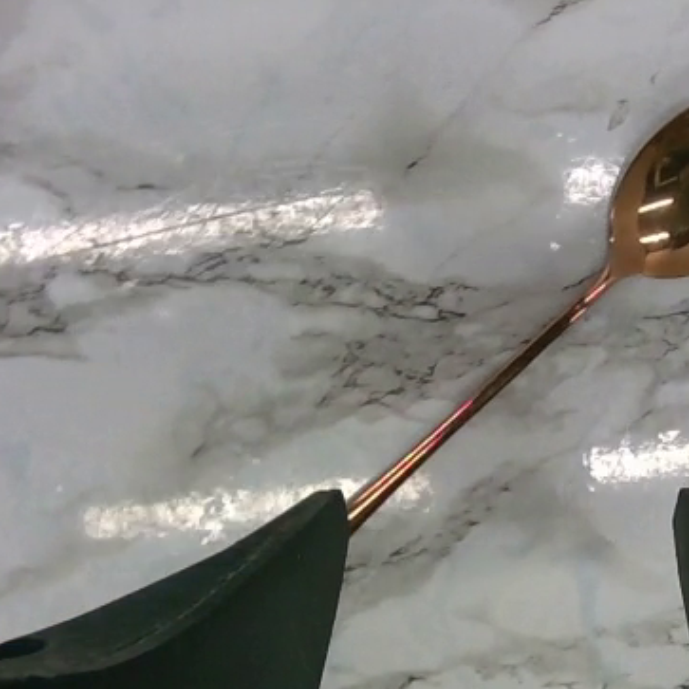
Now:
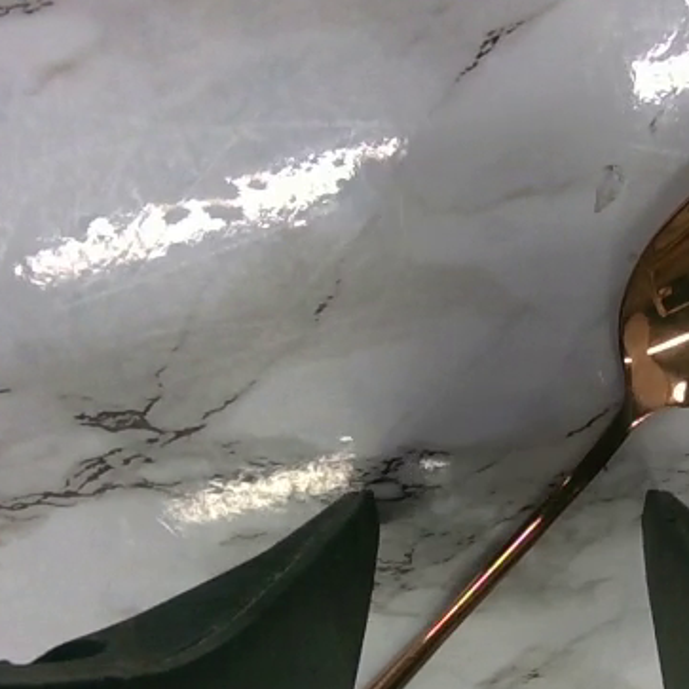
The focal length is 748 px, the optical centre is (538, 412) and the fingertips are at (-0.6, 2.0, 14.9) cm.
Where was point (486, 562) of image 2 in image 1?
[487, 384]
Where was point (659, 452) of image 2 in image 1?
[625, 312]
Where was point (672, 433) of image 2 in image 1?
[636, 299]
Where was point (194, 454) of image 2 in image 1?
[292, 260]
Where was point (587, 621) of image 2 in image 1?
[554, 445]
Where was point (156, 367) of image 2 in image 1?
[283, 190]
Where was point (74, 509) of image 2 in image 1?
[189, 291]
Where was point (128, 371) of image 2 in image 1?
[263, 189]
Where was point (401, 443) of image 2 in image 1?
[446, 276]
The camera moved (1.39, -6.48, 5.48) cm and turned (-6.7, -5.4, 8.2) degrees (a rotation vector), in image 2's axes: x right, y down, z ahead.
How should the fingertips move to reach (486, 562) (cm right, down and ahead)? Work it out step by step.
Same point in image 1: (487, 384)
Lens distortion: small
Corrected for the turn = (487, 384) rotated by (6.7, 5.4, -8.2) degrees = (547, 299)
Parallax in y = 299 - 562 = -263 px
Pixels from centre = 299 - 412 = -113 px
Depth = (focal length · move down - pixels from centre · move ahead) / parallax = (748 · (-6.48) - (-113) · 5.48) / (-263) = (-4847.04 - (-619.24)) / (-263) = -4227.8 / (-263) = 16.1 cm
Right of the camera = (x - centre x) · depth / focal length = (486 - 538) · 16.1 / 748 = -1.1 cm
Down from the camera = (y - centre y) · depth / focal length = (562 - 412) · 16.1 / 748 = 3.2 cm
From the fingertips = (right, down, depth) - fingertips = (-1.1, 3.2, 16.1) - (-0.6, 2.0, 14.9) = (-0.5, 1.2, 1.2) cm
Between the fingers? maybe
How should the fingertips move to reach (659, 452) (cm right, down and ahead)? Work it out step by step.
Same point in image 1: (625, 312)
Lens distortion: small
Corrected for the turn = (625, 312) rotated by (6.7, 5.4, -8.2) degrees = (678, 202)
Parallax in y = 202 - 452 = -250 px
Pixels from centre = 202 - 412 = -210 px
Depth = (focal length · move down - pixels from centre · move ahead) / parallax = (748 · (-6.48) - (-210) · 5.48) / (-250) = (-4847.04 - (-1150.8)) / (-250) = -3696.24 / (-250) = 14.8 cm
Right of the camera = (x - centre x) · depth / focal length = (659 - 538) · 14.8 / 748 = 2.4 cm
Down from the camera = (y - centre y) · depth / focal length = (452 - 412) · 14.8 / 748 = 0.8 cm
From the fingertips = (right, down, depth) - fingertips = (2.4, 0.8, 14.8) - (-0.6, 2.0, 14.9) = (3.0, -1.2, -0.1) cm
Between the fingers? maybe
